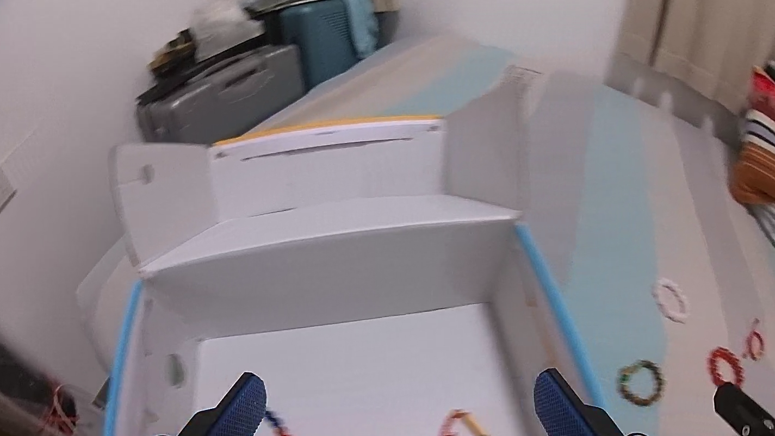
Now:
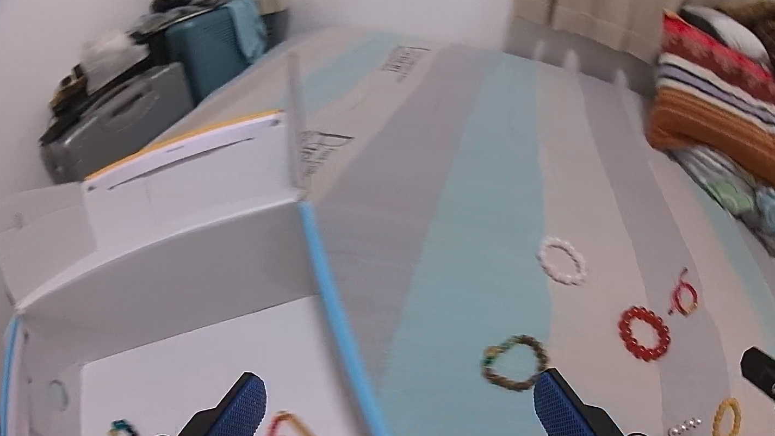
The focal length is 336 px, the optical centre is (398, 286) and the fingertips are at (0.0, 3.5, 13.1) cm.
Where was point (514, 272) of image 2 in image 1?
[638, 305]
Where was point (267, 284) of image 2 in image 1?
[441, 288]
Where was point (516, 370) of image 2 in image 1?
[641, 389]
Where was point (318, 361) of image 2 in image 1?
[489, 365]
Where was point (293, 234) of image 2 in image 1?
[498, 248]
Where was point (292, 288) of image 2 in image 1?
[466, 295]
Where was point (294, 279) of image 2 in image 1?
[474, 287]
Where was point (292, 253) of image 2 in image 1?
[486, 264]
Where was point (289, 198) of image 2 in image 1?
[503, 215]
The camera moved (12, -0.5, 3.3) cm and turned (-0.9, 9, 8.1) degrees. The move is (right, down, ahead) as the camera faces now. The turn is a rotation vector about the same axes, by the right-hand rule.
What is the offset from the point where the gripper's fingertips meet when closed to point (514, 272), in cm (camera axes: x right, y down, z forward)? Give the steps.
Match in image 1: (638, 305)
Lens distortion: too large to triangulate
Depth by eye ~ 36.1 cm
Right of the camera ~ 12.9 cm
Down from the camera ~ -1.6 cm
From the fingertips = (right, down, depth) - fingertips = (12.9, -1.6, 36.1) - (0.0, 3.5, 13.1) = (12.9, -5.1, 23.0) cm
If I closed now, would that point be between the fingertips? no
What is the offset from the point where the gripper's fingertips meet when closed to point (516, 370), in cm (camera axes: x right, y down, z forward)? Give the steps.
Match in image 1: (641, 389)
Lens distortion: too large to triangulate
Depth by eye ~ 28.7 cm
Right of the camera ~ 10.8 cm
Down from the camera ~ 7.7 cm
From the fingertips = (right, down, depth) - fingertips = (10.8, 7.7, 28.7) - (0.0, 3.5, 13.1) = (10.8, 4.2, 15.6) cm
If I closed now, would that point be between the fingertips? no
